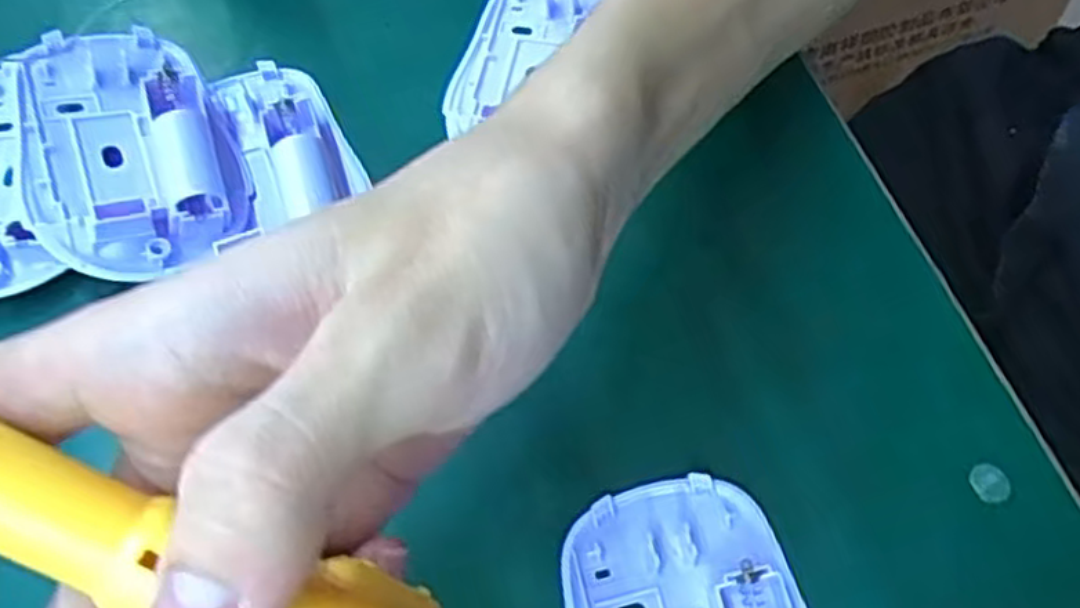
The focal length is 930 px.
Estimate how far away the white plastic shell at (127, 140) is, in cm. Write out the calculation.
Opposite edges: (20, 174), (246, 174)
Real size ≈ 7.0 cm
Size in the image = 246 − 20 = 226 px
Depth = focal length × real size ÷ size in the image = 930 × 7.0 ÷ 226 = 28.8 cm
